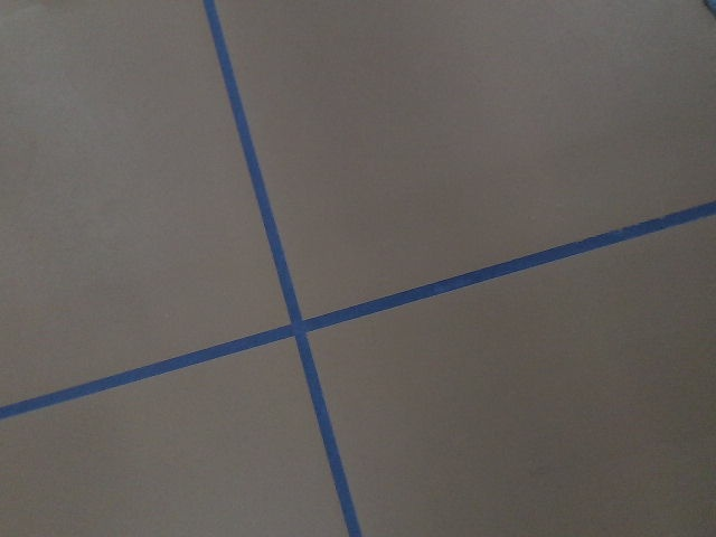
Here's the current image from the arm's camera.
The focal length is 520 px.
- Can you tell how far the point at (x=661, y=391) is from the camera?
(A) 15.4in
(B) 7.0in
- A
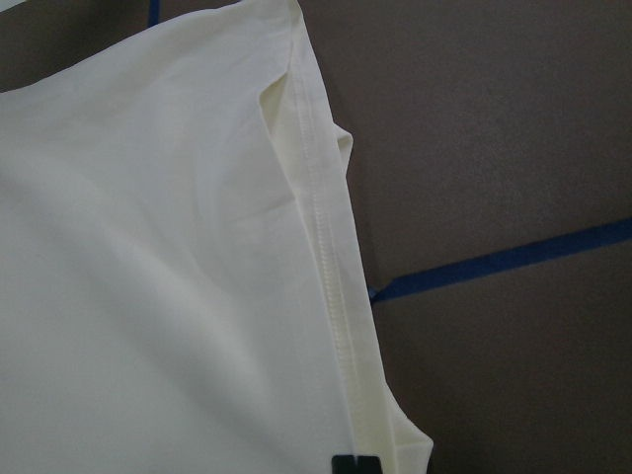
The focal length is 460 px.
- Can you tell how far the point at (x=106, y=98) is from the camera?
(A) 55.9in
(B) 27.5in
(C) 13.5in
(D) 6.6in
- C
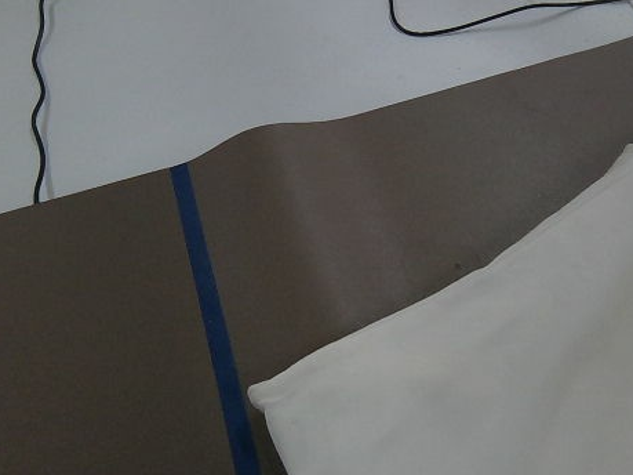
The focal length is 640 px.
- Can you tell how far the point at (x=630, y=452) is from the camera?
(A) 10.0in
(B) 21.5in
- A
